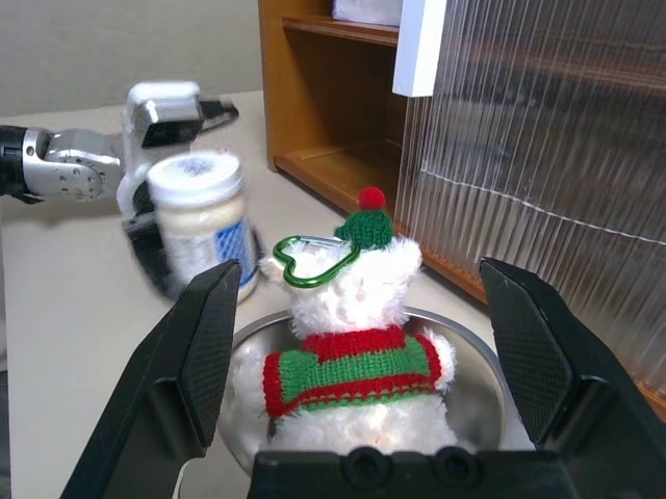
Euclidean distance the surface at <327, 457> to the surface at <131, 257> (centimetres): 32.2
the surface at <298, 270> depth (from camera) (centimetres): 18.5
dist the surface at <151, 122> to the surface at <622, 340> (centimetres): 30.6
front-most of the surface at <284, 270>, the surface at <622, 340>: surface at <284, 270>
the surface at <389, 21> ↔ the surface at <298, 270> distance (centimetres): 24.8
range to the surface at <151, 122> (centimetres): 26.3
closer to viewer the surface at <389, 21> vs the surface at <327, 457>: surface at <327, 457>
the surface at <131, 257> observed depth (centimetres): 34.0
